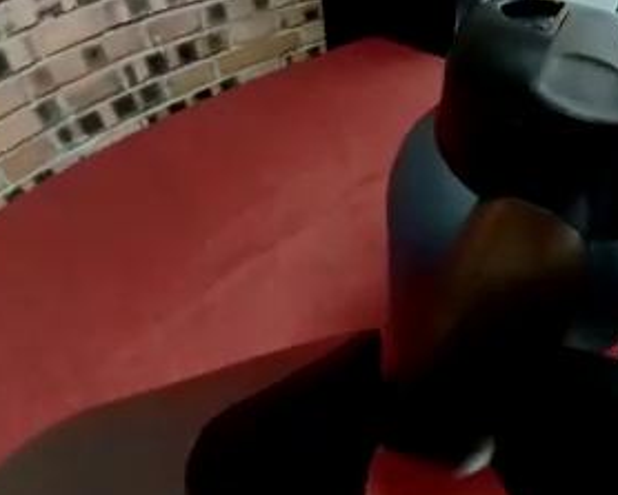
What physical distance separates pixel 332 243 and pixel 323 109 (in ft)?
0.75

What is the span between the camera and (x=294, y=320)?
0.27 meters

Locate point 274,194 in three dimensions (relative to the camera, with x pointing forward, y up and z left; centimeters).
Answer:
(35.5, 5.4, 3.6)

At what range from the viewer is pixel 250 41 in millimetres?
716

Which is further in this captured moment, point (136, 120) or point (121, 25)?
point (136, 120)

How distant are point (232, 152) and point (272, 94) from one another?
0.14 meters

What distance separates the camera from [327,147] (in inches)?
15.37

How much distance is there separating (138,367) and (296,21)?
81.4 centimetres

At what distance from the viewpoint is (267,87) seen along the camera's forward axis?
504 mm

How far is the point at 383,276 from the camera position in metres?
0.28

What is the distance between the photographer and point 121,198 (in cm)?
38.8

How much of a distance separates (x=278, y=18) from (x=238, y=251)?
67.6cm

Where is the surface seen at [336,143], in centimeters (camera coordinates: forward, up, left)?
(39.3, 12.4, -3.0)

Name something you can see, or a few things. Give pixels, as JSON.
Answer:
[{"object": "kettle", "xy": [579, 100]}]

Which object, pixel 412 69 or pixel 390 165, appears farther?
pixel 412 69

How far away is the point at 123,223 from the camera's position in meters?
0.36

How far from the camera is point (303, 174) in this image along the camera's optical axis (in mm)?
367
